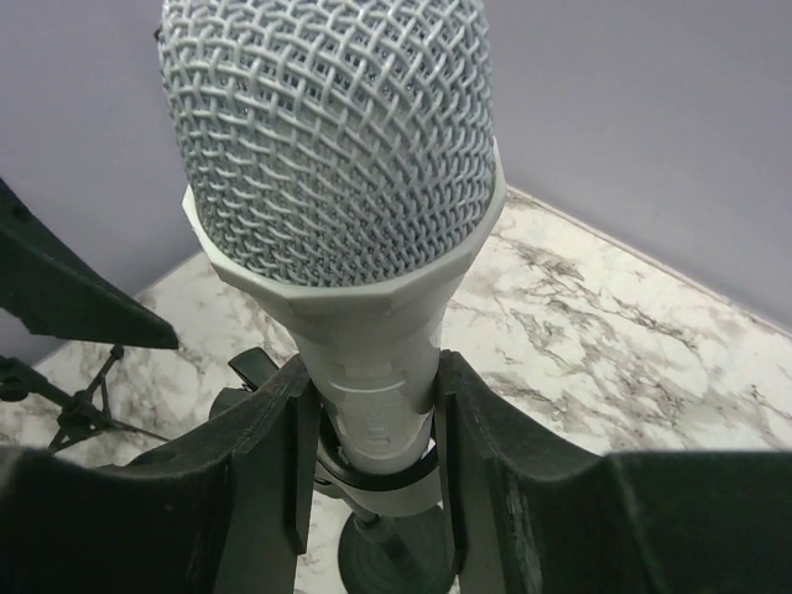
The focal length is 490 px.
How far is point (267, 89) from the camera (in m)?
0.060
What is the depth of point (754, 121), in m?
0.427
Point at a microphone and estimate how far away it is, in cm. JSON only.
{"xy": [344, 198], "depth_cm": 6.6}
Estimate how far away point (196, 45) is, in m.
0.061
